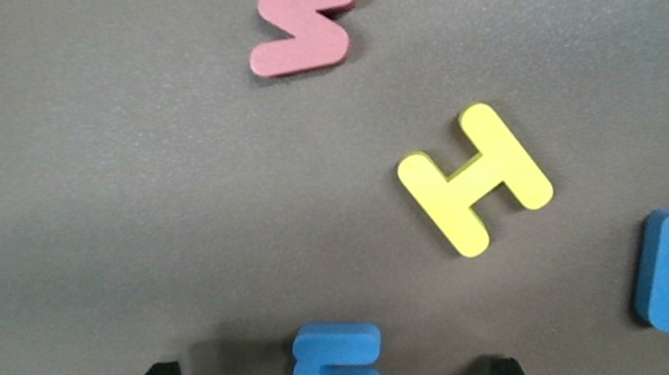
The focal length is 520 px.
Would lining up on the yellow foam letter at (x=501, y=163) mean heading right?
yep

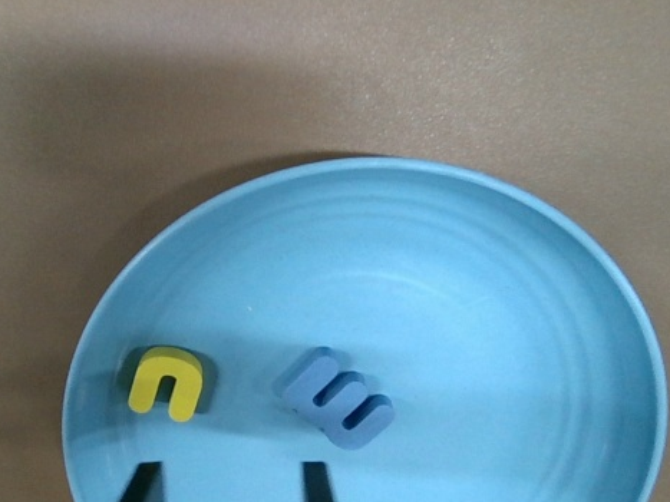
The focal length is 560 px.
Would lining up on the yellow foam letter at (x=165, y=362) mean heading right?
nope

